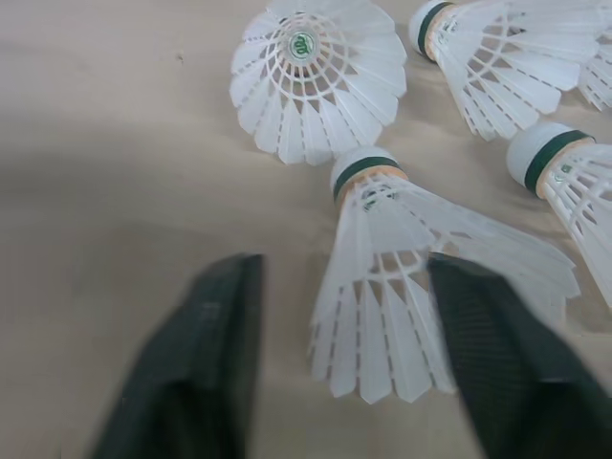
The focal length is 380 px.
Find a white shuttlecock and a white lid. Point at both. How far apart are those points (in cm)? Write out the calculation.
White shuttlecock: pixel (317, 86), depth ≈ 16.3 cm
White lid: pixel (528, 142), depth ≈ 15.3 cm
Gap across the image ≈ 9.1 cm
Depth gap = 16.3 - 15.3 = 1.0 cm
Straight-line distance = √(gap across the image² + depth gap²) = √(9.1² + 1.0²) = 9.2 cm
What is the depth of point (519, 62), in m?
0.169
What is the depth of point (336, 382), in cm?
10.0
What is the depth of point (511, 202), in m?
0.162
